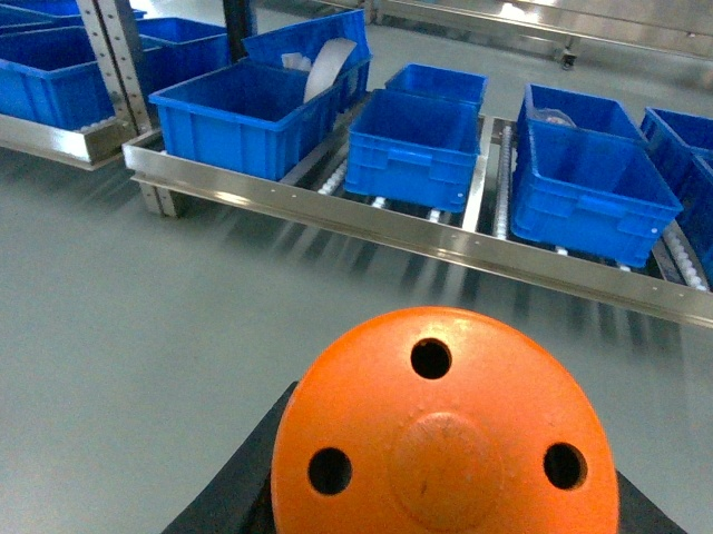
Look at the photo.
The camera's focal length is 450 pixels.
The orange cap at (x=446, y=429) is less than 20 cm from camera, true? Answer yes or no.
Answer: yes
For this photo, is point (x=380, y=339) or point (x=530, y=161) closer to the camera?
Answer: point (x=380, y=339)
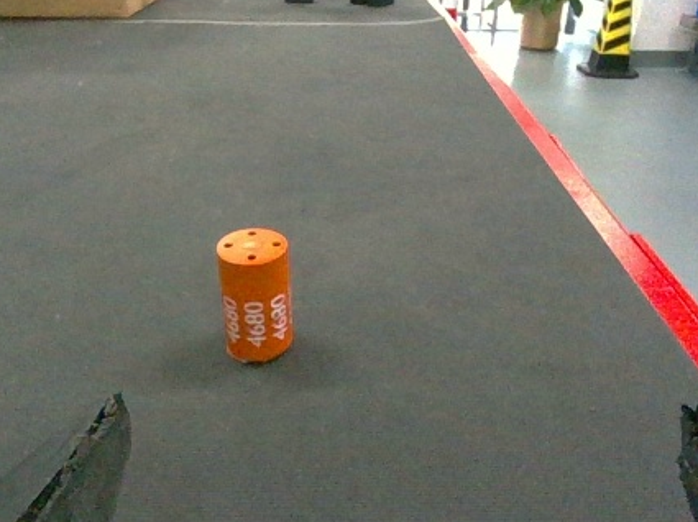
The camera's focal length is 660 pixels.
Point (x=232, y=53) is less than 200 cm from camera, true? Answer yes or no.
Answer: yes
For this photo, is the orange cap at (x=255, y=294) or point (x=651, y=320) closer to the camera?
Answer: the orange cap at (x=255, y=294)
